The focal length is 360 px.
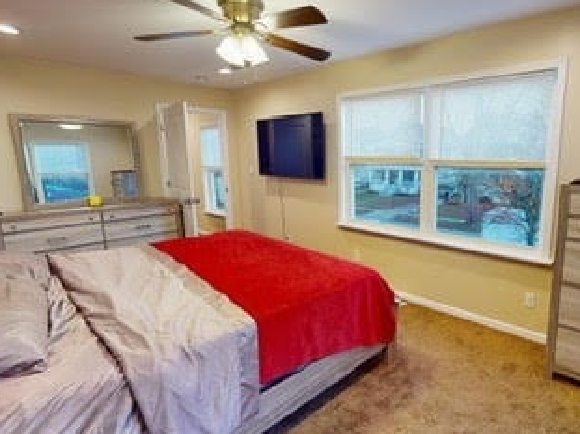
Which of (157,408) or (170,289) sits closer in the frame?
(157,408)

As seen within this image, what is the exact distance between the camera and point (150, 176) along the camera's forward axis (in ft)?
15.3

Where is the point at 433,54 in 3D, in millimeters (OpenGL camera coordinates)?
(1231, 1348, -2783)

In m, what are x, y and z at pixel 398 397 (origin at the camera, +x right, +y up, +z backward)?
(0.66, -1.05, -2.03)

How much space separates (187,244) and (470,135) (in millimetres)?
2420

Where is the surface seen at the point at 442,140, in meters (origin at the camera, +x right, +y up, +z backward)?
(1.35, 0.66, -2.87)

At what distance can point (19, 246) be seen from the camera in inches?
151

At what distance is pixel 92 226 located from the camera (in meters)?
4.14

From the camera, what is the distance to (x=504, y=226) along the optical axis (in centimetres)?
259

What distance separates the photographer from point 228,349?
1603mm

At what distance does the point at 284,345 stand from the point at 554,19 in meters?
2.62

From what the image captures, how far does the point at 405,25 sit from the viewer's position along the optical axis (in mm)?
2513

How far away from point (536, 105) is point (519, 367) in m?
1.82

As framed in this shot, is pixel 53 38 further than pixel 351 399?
Yes

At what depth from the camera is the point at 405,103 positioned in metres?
3.13

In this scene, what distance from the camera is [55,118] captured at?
407 centimetres

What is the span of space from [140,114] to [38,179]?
1.16m

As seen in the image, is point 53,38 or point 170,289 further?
point 53,38

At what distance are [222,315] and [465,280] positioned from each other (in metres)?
2.06

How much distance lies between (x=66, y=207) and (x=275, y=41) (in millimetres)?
3062

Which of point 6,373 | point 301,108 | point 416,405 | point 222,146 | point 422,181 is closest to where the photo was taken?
point 6,373

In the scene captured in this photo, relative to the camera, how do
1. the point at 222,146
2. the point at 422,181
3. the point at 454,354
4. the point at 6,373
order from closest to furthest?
the point at 6,373, the point at 454,354, the point at 422,181, the point at 222,146

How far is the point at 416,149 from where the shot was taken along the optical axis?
3.12m
